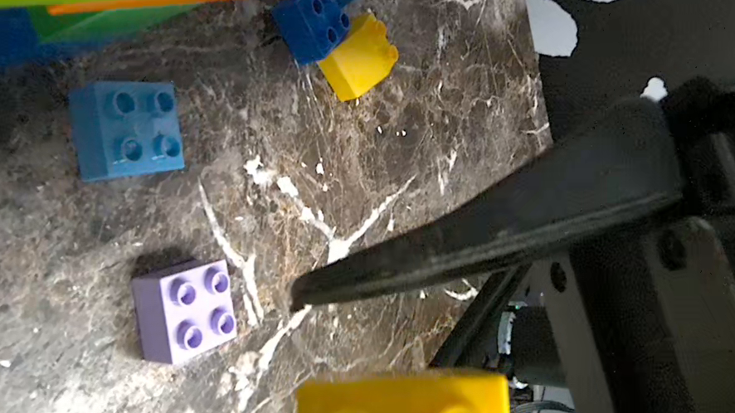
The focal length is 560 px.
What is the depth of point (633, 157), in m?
0.110
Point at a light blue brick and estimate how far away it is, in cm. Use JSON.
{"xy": [127, 132], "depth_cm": 20.4}
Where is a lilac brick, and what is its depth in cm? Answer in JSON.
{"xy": [185, 312], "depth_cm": 21.8}
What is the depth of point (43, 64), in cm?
19.9
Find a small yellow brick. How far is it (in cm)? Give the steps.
Position in the image: (359, 57)
Opposite edges: (335, 93), (386, 29)
Apparent size = √((386 - 335)² + (93 - 29)²) = 82 px
Physical size ≈ 4.6 cm
Distance from the camera = focal length × physical size / apparent size = 560 × 4.6 / 82 = 31.4 cm
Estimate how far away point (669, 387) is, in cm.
13.0
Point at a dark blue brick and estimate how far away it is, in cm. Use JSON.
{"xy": [313, 21], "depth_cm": 29.3}
